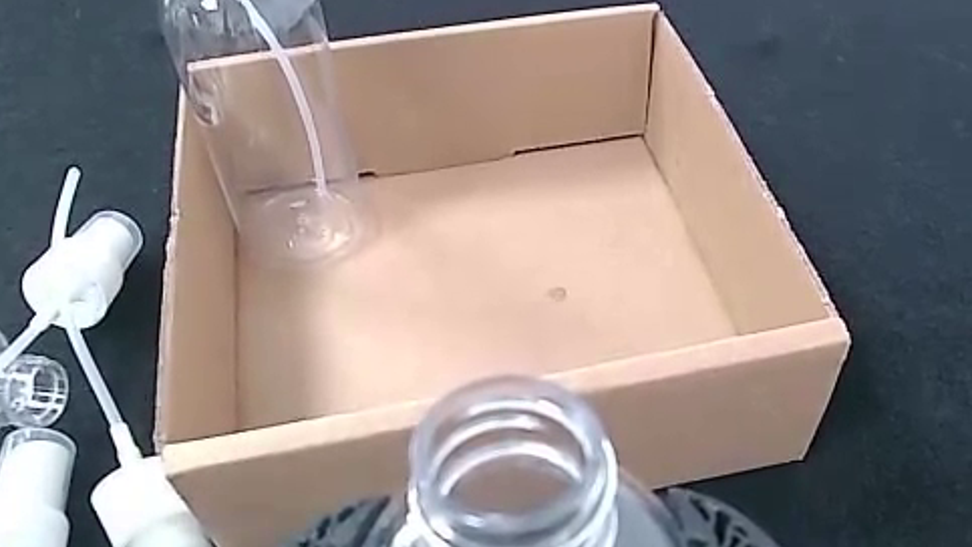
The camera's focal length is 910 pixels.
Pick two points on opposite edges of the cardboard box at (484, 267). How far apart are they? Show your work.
Real span: about 14.8 cm
Edge pixels: (161, 331), (779, 209)
Span in pixels = sqrt((779 - 161)^2 + (331 - 209)^2) = 630 px
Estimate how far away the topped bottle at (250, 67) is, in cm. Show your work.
Real span: about 3.9 cm
Edge pixels: (184, 84), (329, 48)
Span in pixels = sqrt((329 - 184)^2 + (84 - 48)^2) = 149 px
Distance = focal length * real span / span in pixels = 910 * 3.9 / 149 = 23.8 cm
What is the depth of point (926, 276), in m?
0.272
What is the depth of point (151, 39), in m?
0.339
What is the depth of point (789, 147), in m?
0.305
